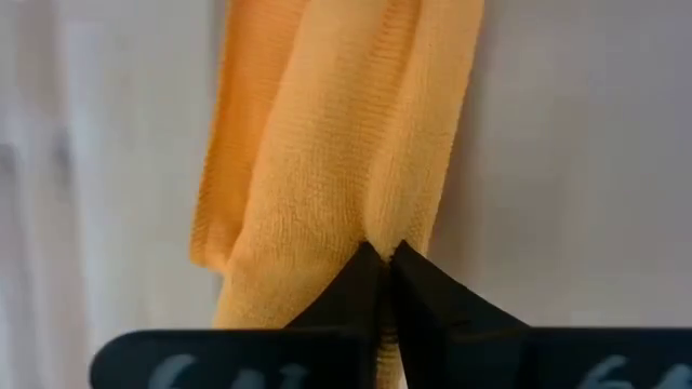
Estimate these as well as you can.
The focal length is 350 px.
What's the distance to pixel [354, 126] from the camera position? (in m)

0.10 m

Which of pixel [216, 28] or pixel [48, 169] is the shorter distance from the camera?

pixel [216, 28]

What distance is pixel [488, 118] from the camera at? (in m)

0.11 m

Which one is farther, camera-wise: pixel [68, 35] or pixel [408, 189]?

pixel [68, 35]

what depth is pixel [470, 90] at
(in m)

0.11 m

